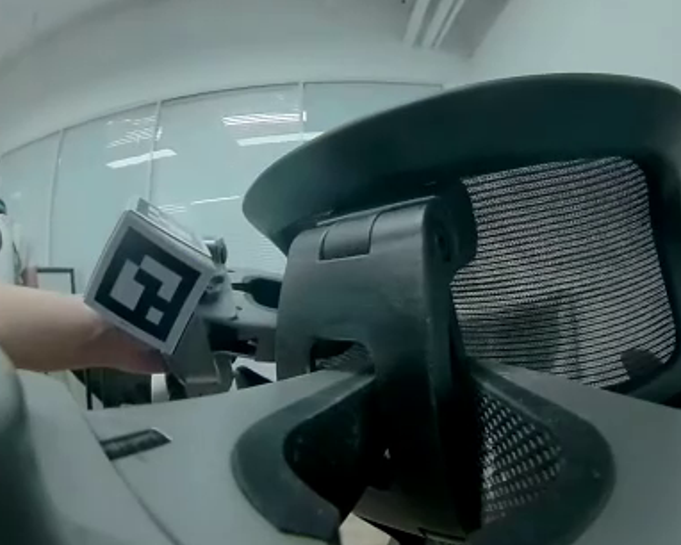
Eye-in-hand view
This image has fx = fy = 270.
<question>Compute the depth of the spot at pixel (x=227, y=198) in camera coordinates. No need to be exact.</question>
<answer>Estimated at 1.7 m.</answer>
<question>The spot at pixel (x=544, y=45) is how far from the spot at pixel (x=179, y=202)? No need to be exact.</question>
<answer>Just about 2.4 m.</answer>
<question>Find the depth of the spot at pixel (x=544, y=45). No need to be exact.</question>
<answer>Depth: 0.8 m.</answer>
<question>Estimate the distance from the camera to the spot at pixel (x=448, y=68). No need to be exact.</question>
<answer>The spot at pixel (x=448, y=68) sits about 1.6 m away.</answer>
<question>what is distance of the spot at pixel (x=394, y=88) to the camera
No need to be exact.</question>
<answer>It's roughly 1.6 m from the lens.</answer>
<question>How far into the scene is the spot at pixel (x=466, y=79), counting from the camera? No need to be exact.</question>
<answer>Around 1.6 m.</answer>
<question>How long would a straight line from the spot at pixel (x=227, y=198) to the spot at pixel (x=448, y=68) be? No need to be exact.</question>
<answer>About 1.9 m, straight-line.</answer>
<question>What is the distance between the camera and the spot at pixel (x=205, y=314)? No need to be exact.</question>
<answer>It's roughly 0.2 m from the lens.</answer>
